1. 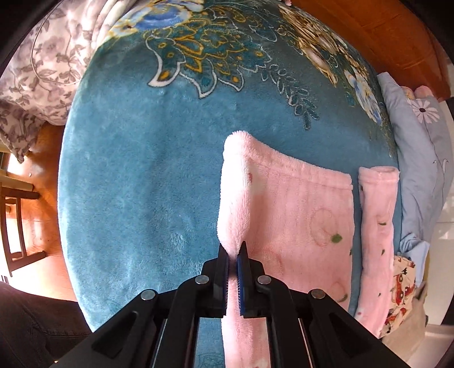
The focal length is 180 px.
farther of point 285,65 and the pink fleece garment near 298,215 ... point 285,65
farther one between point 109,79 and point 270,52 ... point 270,52
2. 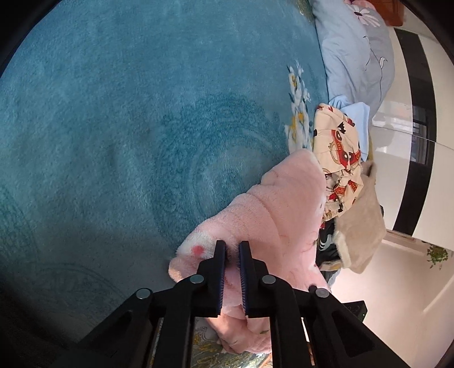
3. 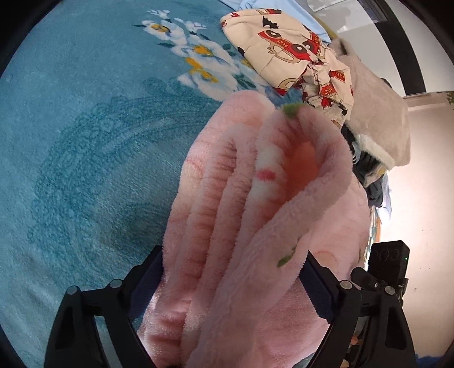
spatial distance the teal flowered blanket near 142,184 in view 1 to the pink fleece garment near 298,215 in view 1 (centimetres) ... 13.4
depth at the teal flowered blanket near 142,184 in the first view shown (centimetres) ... 11.6
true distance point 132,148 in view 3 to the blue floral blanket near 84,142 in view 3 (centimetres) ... 3.8
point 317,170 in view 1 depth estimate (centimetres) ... 16.0
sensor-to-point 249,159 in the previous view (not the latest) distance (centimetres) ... 18.8
